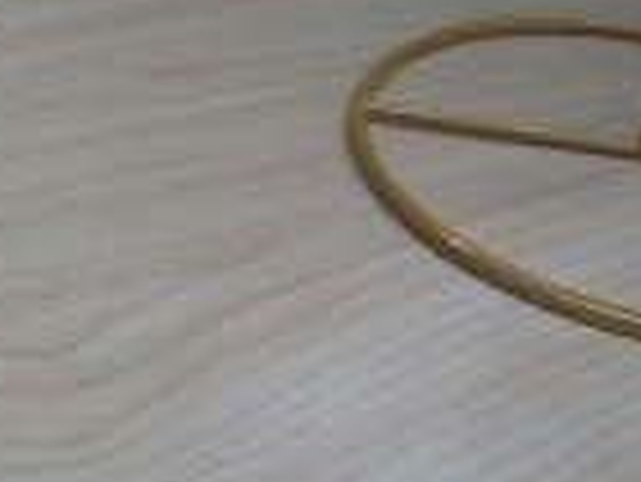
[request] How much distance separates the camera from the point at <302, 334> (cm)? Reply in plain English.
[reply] The point at <302, 334> is at a depth of 22.3cm.
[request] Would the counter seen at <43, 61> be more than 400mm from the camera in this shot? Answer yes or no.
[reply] No.
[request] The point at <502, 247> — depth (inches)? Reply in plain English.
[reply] Seen from the camera, the point at <502, 247> lies at a depth of 10.1in.
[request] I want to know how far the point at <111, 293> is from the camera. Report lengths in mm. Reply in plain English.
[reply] Looking through the camera, the point at <111, 293> is about 225mm away.
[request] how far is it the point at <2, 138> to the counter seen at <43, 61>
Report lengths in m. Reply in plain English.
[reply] The direct distance between the point at <2, 138> and the counter seen at <43, 61> works out to 0.048m.
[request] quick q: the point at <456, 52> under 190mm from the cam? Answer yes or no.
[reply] No.
